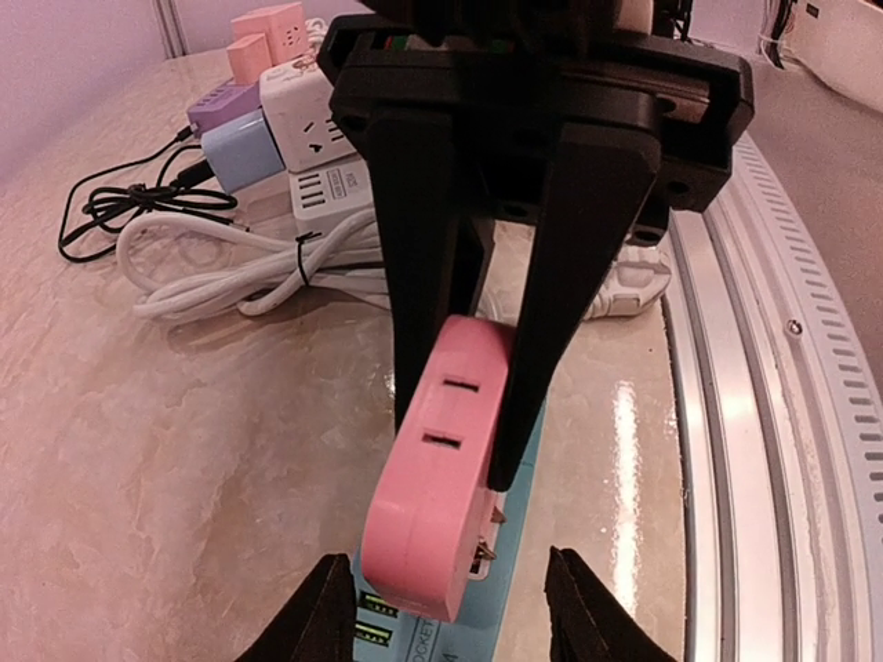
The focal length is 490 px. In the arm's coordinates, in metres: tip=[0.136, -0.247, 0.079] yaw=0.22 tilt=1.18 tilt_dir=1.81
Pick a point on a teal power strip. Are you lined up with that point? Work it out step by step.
Teal power strip: at (391, 635)
Spot straight below the gripper: (449, 573)
Offset right in the picture ≈ -0.020 m
Offset up in the picture ≈ -0.009 m
Picture right, in the arm's axes = (cos(yaw), sin(yaw)) = (cos(0.22), sin(0.22)) = (0.976, 0.218)
Picture up, in the arm's axes = (-sin(yaw), cos(yaw)) = (-0.218, 0.976)
Move = offset right × picture right + offset up × picture up = -0.020 × (0.976, 0.218) + (-0.009) × (-0.218, 0.976) = (-0.018, -0.013) m
Goal = tip + move = (0.136, -0.247) + (-0.018, -0.013) = (0.118, -0.260) m
Distance to move = √((-0.018)² + (-0.013)²) = 0.022 m
Lined up (within 0.02 m)? 0.022 ≥ 0.02, so no
